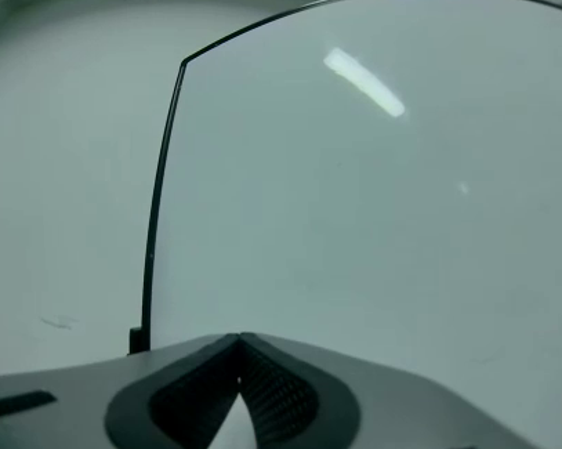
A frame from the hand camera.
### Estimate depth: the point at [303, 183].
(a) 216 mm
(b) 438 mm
a

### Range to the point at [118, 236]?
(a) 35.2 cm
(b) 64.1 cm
a

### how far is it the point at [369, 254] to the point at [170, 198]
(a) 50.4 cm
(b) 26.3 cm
b

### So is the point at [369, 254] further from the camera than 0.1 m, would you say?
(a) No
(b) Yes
b

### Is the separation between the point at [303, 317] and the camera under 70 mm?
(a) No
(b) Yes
a

